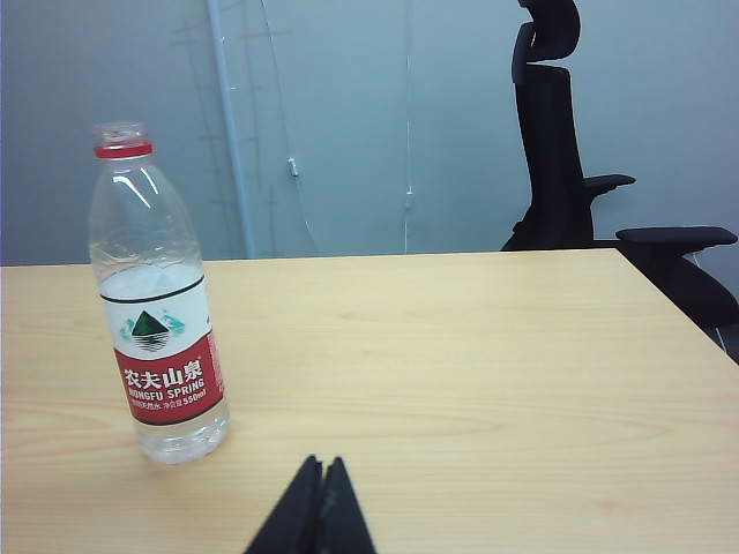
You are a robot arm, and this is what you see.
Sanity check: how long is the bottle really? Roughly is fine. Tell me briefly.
22 centimetres, roughly.

